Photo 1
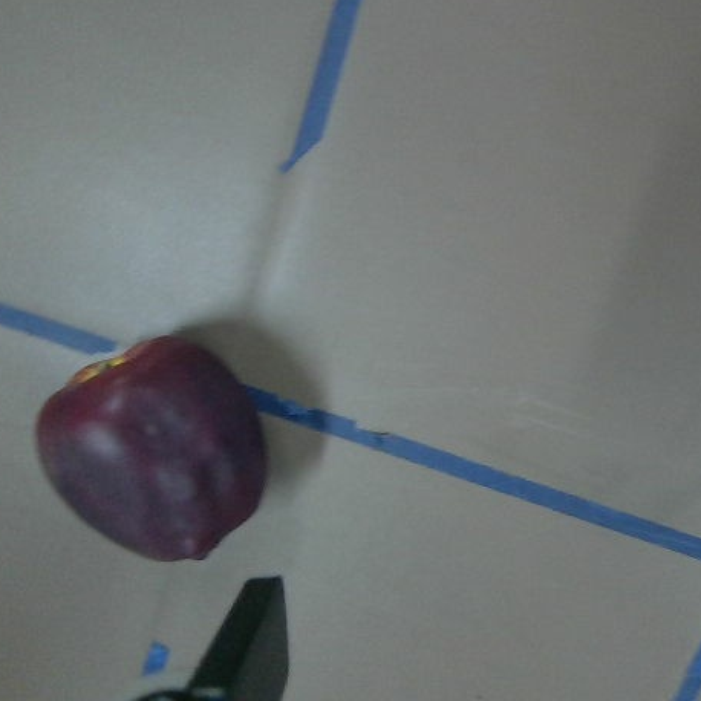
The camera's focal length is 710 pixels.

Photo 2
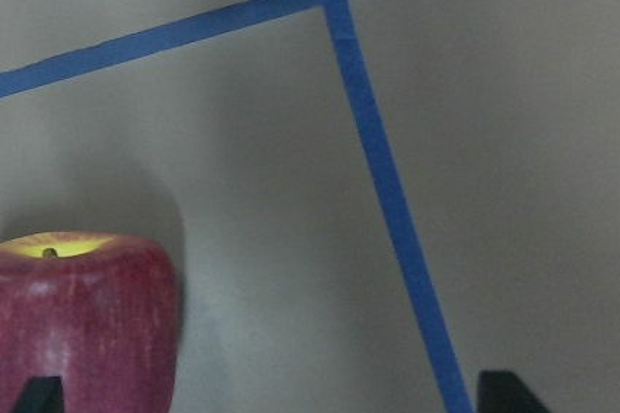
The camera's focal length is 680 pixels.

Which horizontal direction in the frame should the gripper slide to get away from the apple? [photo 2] right
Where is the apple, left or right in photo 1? left
